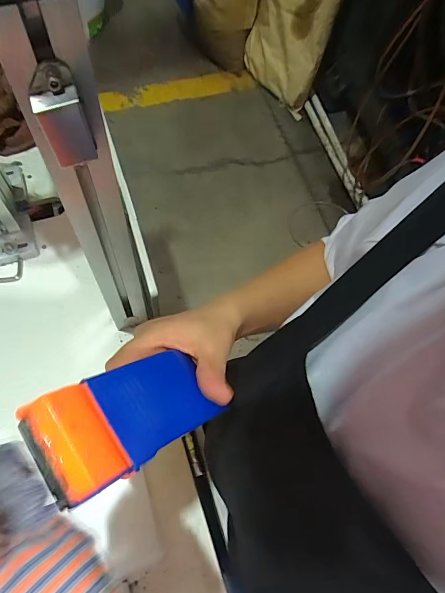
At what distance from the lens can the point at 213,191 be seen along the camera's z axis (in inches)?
65.46

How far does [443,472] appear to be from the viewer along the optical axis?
0.628 ft

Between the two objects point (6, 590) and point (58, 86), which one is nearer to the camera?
point (6, 590)

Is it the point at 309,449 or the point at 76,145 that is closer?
the point at 76,145

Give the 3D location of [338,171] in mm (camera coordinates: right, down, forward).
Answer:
(470, -498, 1722)

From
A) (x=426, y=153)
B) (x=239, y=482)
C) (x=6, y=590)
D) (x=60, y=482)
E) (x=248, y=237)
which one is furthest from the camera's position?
(x=248, y=237)

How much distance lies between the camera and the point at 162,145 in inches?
65.38

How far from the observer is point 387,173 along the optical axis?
1481 mm

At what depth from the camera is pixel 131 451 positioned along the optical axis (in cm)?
20.0

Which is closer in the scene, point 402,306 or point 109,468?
point 109,468

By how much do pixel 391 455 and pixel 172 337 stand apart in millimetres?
163

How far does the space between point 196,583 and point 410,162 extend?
1.479m

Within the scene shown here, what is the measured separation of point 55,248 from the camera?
49.9 centimetres

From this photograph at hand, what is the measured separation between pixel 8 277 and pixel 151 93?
155.3 cm

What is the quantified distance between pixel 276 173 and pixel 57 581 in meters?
1.716

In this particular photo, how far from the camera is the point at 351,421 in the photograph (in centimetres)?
23.9

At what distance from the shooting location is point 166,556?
347mm

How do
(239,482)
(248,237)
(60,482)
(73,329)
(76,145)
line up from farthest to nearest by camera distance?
(248,237)
(73,329)
(239,482)
(76,145)
(60,482)

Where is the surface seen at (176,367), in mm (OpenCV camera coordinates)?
(-35, 53, 262)

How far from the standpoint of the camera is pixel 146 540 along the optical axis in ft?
1.141

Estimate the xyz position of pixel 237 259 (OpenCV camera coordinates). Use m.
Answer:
(0.048, -0.135, 1.593)

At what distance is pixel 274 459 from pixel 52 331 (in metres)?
0.329

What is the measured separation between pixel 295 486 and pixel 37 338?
1.187ft
